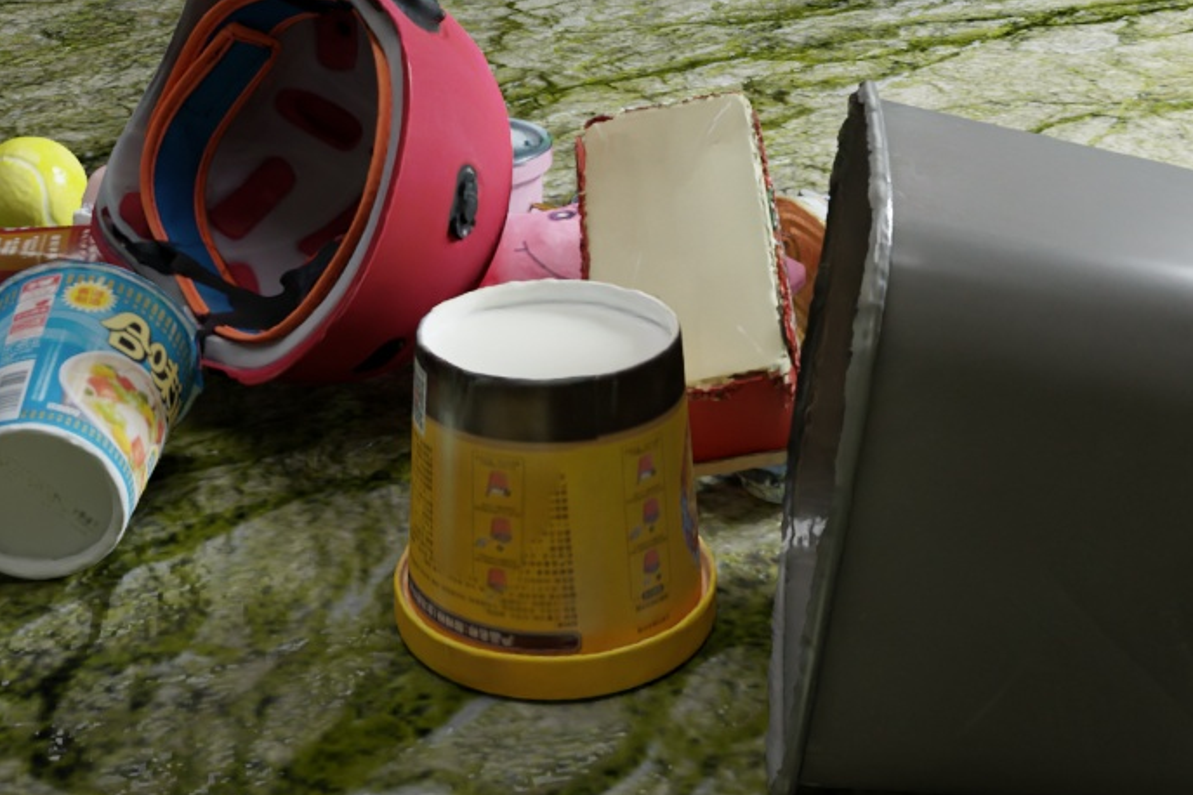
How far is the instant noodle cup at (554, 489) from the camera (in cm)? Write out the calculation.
Opposite edges: (554, 279), (554, 701)
Real span ≈ 15.1 cm
Apparent span = 701 − 279 = 422 px
Focal length ≈ 1590 px
Distance = focal length × real span ÷ apparent span = 1590 × 15.1 ÷ 422 = 56.9 cm
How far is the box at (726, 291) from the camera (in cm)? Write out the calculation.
Opposite edges: (660, 104), (723, 474)
Real span ≈ 16.1 cm
Apparent span = √((723 − 660)² + (474 − 104)²) = 375 px
Distance = focal length × real span ÷ apparent span = 1590 × 16.1 ÷ 375 = 68.3 cm
